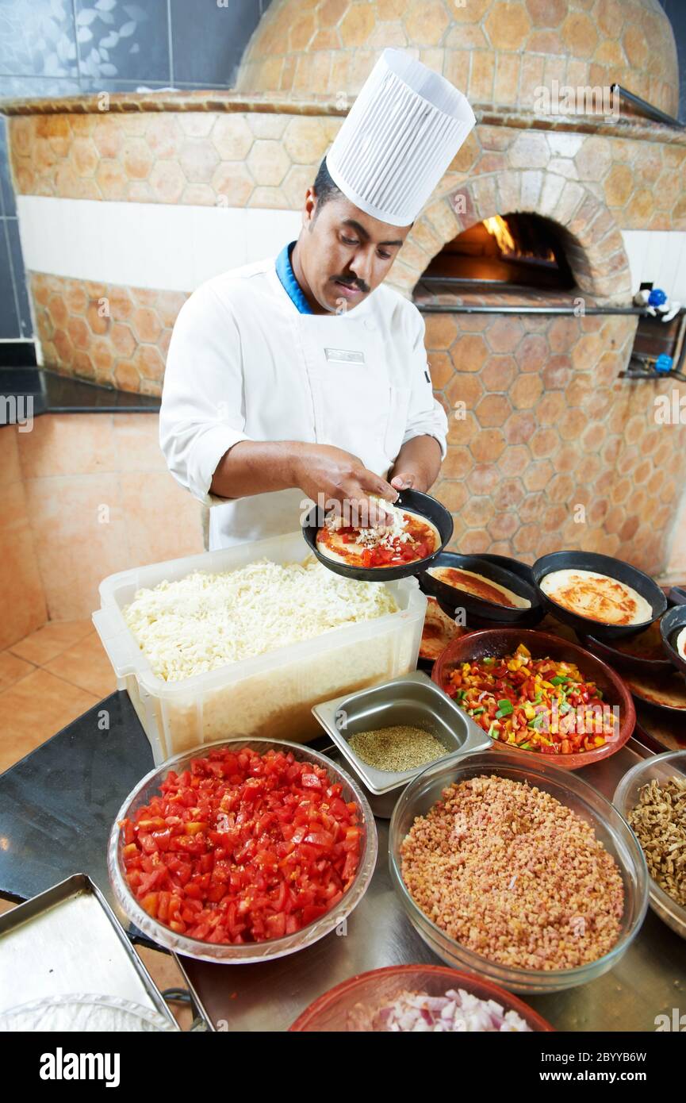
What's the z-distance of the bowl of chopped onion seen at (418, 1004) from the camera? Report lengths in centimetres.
85.3
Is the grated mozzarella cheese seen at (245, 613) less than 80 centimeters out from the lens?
no
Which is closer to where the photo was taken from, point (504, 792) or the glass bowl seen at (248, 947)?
glass bowl seen at (248, 947)
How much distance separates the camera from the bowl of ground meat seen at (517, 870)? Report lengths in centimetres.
100.0
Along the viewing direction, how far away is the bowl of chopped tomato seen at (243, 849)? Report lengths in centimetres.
97.5
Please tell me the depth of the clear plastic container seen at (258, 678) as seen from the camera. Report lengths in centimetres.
114.6
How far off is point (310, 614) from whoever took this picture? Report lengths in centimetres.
126.9
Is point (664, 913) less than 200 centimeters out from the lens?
yes
